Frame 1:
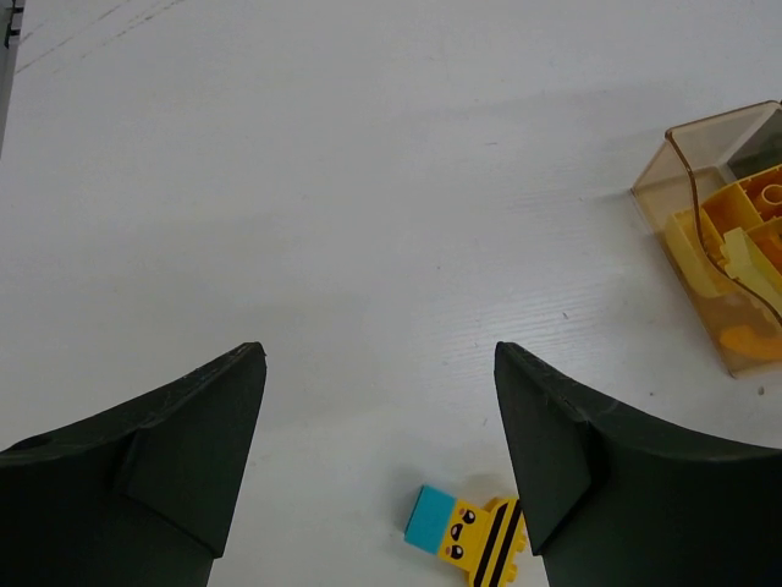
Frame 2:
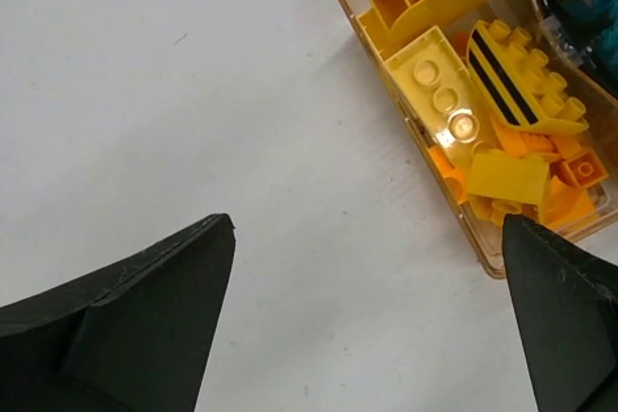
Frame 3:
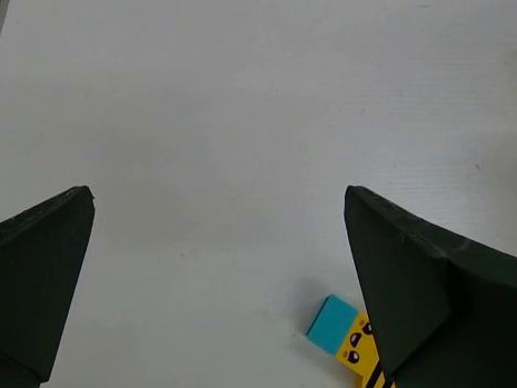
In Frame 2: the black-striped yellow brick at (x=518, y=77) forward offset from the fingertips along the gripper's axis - 0.089m.
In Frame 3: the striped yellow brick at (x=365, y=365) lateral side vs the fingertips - Right.
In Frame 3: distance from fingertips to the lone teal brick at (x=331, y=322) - 0.161m.
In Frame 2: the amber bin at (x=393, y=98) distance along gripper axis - 0.107m.
